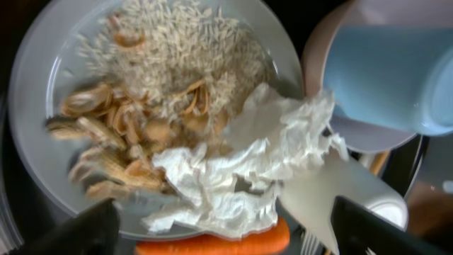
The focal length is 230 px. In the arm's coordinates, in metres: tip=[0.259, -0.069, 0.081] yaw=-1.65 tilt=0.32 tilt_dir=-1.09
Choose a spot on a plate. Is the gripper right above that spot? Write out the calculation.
Plate: pixel (42, 106)
Spot straight below the gripper: (201, 154)
Error right in the image ≈ -0.094 m
Error up in the image ≈ 0.032 m
Image right, in the arm's axes = (cos(yaw), sin(yaw)) = (cos(-1.65), sin(-1.65)) = (-0.079, -0.997)
Image up, in the arm's axes = (-sin(yaw), cos(yaw)) = (0.997, -0.079)
Move = error right · image right + error up · image up = -0.094 · (-0.079, -0.997) + 0.032 · (0.997, -0.079) = (0.039, 0.091) m
Goal = tip + move = (0.259, -0.069) + (0.039, 0.091) = (0.298, 0.022) m
Length of the move = √(0.039² + 0.091²) = 0.099 m
Lined up (within 0.02 m)? 0.099 ≥ 0.02, so no
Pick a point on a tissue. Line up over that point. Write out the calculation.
Tissue: pixel (241, 170)
Spot straight below the gripper: (201, 154)
Error right in the image ≈ 0.024 m
Error up in the image ≈ -0.008 m
Image right, in the arm's axes = (cos(yaw), sin(yaw)) = (cos(-1.65), sin(-1.65)) = (-0.079, -0.997)
Image up, in the arm's axes = (-sin(yaw), cos(yaw)) = (0.997, -0.079)
Move = error right · image right + error up · image up = 0.024 · (-0.079, -0.997) + (-0.008) · (0.997, -0.079) = (-0.010, -0.023) m
Goal = tip + move = (0.259, -0.069) + (-0.010, -0.023) = (0.249, -0.092) m
Length of the move = √((-0.010)² + (-0.023)²) = 0.025 m
Lined up to begin with (within 0.02 m)? 0.025 ≥ 0.02, so no
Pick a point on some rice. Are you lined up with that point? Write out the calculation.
Rice: pixel (178, 64)
Spot straight below the gripper: (201, 154)
Error right in the image ≈ -0.010 m
Error up in the image ≈ 0.056 m
Image right, in the arm's axes = (cos(yaw), sin(yaw)) = (cos(-1.65), sin(-1.65)) = (-0.079, -0.997)
Image up, in the arm's axes = (-sin(yaw), cos(yaw)) = (0.997, -0.079)
Move = error right · image right + error up · image up = -0.010 · (-0.079, -0.997) + 0.056 · (0.997, -0.079) = (0.057, 0.006) m
Goal = tip + move = (0.259, -0.069) + (0.057, 0.006) = (0.316, -0.063) m
Length of the move = √(0.057² + 0.006²) = 0.057 m
Lined up (within 0.02 m)? 0.057 ≥ 0.02, so no
